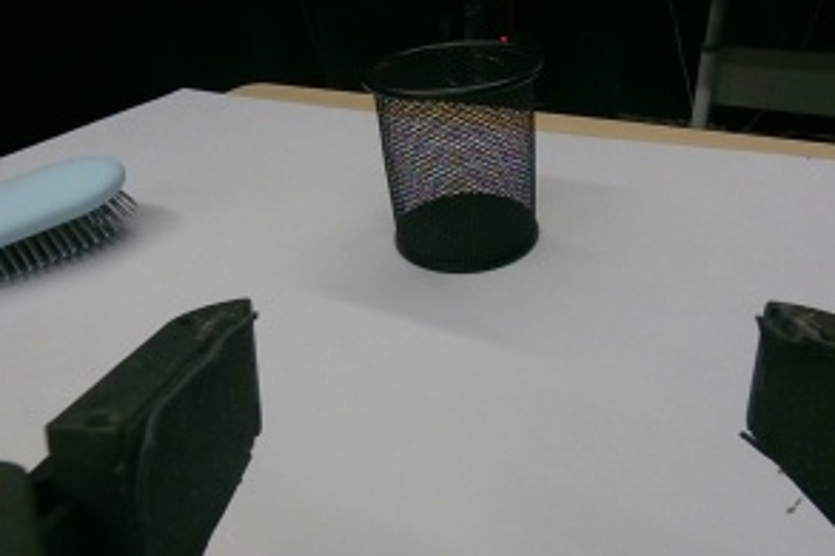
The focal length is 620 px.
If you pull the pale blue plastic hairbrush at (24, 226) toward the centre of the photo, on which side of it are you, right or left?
right
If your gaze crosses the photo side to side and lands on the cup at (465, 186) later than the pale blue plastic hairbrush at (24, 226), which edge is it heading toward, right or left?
right
